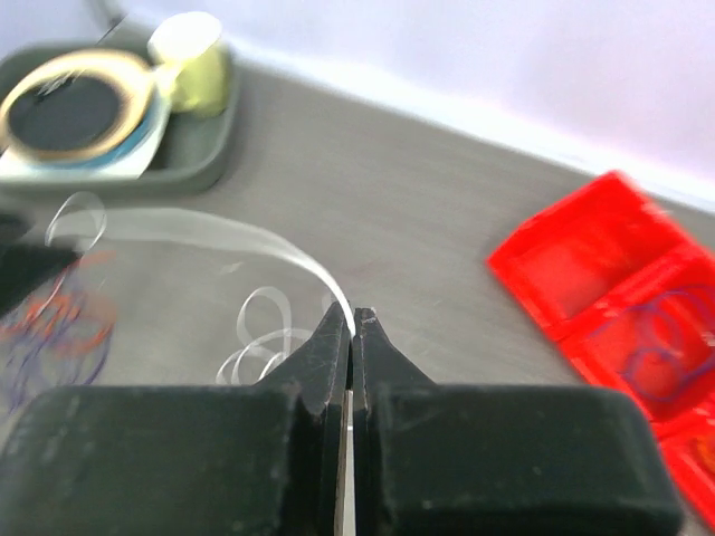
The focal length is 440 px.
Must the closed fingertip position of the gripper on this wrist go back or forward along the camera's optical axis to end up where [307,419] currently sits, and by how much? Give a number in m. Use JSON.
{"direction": "back", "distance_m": 0.106}

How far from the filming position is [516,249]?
1.677ft

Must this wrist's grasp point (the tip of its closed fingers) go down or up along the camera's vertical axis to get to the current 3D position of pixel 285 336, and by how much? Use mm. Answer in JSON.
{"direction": "down", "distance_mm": 61}

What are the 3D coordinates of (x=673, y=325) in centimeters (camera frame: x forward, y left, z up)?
(49.6, -36.0, -6.7)

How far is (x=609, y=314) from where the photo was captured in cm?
42.6

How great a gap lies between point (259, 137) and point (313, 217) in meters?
0.16

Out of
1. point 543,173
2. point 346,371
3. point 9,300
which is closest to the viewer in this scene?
point 346,371

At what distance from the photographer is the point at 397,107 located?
65.6cm

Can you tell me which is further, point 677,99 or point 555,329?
point 677,99

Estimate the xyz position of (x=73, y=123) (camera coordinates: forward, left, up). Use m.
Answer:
(0.560, 0.370, 0.186)

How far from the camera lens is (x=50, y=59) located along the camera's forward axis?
625mm

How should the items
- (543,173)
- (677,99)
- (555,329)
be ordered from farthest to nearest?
1. (543,173)
2. (677,99)
3. (555,329)

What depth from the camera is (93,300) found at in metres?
0.52

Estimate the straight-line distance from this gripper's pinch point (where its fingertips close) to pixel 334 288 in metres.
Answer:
0.37

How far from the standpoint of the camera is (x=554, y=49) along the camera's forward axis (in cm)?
51.2

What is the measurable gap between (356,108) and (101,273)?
0.42m

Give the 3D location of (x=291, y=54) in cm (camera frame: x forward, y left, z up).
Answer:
(69.2, 10.8, 33.9)

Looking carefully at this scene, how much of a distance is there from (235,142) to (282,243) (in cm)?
18.6

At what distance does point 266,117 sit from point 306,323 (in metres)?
0.33

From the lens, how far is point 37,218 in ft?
1.88

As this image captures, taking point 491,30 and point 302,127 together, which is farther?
point 302,127

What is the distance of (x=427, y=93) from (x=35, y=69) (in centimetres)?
57.0

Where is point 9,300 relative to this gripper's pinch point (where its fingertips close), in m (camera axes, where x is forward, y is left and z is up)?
(0.074, 0.177, 0.001)

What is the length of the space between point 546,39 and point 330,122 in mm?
301

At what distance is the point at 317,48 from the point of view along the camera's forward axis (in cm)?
66.1

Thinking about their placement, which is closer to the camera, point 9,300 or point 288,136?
point 9,300

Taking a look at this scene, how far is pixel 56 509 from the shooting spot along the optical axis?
29mm
